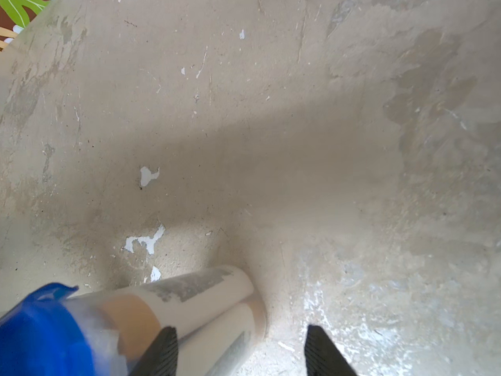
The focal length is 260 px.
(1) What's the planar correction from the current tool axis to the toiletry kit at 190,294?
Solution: left 1.2in, down 1.2in
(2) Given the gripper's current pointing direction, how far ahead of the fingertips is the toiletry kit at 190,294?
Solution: 2.0in
